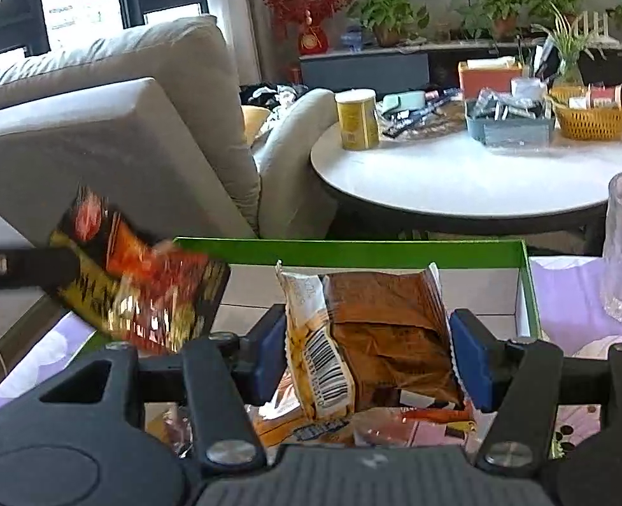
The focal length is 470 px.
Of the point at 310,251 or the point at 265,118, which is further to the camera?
the point at 265,118

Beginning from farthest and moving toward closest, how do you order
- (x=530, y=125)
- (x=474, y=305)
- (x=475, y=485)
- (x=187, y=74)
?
(x=530, y=125)
(x=187, y=74)
(x=474, y=305)
(x=475, y=485)

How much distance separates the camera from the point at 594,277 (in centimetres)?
35.1

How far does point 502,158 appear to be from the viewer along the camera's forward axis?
0.831m

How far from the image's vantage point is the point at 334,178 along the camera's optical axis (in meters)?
0.882

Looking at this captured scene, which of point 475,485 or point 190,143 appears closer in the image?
point 475,485

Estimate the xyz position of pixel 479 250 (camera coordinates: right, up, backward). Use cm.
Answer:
(11.7, 0.1, -31.6)

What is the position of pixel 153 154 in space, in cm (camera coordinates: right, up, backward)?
(-21.2, 12.6, -60.0)

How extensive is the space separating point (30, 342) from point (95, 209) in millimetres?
1343

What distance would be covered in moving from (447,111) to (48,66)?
85.2 centimetres

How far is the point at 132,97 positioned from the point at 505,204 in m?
0.558

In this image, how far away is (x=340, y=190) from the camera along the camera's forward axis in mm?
837

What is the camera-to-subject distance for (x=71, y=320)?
1.379 feet

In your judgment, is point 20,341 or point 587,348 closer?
point 587,348

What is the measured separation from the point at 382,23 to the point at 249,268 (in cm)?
219.5

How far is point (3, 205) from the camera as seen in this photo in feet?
2.676

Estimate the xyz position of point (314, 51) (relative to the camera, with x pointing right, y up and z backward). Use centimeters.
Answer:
(0.3, 108.1, -239.8)

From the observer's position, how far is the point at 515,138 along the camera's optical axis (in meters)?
0.832

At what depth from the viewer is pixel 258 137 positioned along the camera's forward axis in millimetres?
1115

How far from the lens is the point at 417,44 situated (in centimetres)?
221.0

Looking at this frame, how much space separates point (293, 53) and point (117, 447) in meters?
2.662

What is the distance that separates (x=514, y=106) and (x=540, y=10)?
159.9 cm

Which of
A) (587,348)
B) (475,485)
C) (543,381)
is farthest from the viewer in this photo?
(587,348)
